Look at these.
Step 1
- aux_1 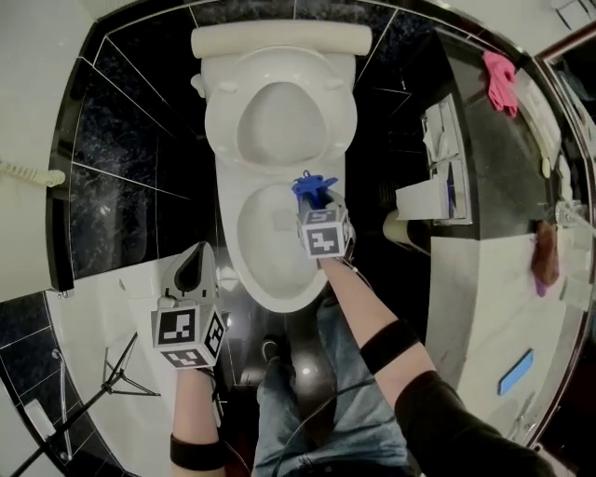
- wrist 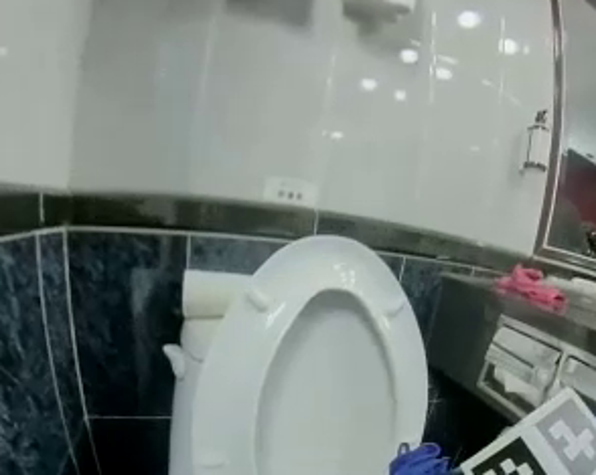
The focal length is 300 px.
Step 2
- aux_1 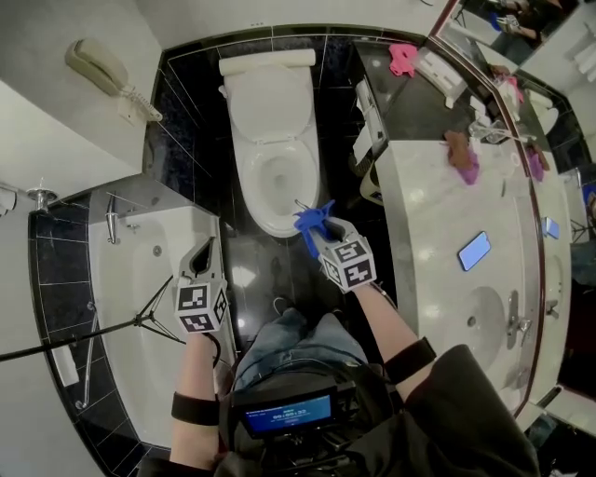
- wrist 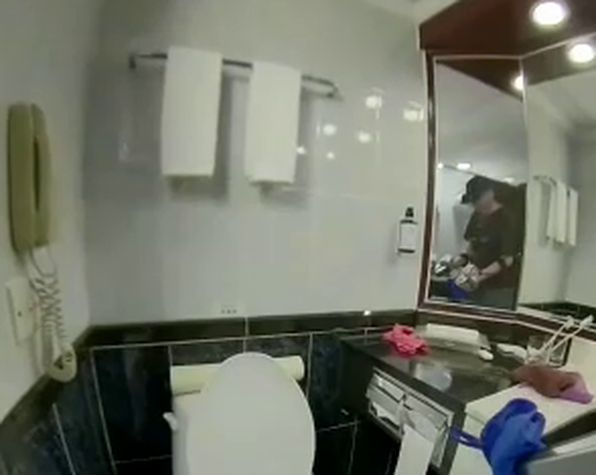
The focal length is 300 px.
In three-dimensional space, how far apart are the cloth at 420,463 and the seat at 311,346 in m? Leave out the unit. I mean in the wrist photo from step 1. 0.205
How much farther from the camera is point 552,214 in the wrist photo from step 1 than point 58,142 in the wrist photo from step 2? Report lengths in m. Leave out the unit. 0.239
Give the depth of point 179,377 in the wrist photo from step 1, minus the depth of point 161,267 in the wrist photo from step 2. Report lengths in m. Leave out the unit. -0.386
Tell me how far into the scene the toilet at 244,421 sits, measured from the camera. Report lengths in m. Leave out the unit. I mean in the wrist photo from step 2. 0.659
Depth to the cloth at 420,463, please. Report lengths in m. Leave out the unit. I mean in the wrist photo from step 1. 0.250
